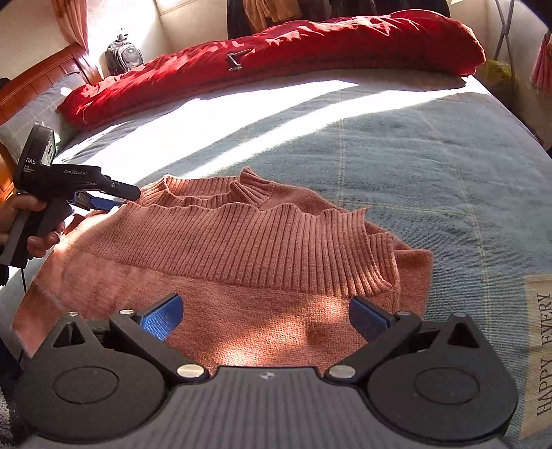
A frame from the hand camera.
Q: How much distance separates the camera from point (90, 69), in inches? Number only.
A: 44
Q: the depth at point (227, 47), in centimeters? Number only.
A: 74
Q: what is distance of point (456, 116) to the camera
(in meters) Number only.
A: 0.34
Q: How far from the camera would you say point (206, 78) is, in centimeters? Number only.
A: 69
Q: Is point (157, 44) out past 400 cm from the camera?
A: nope
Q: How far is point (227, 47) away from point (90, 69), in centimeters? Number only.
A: 117
